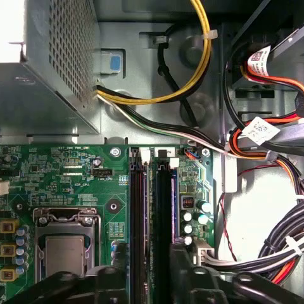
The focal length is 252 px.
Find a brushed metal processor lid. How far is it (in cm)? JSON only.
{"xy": [66, 254], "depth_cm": 19.3}
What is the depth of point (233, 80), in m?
0.206
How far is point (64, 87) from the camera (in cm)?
10.1
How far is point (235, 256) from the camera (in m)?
0.211
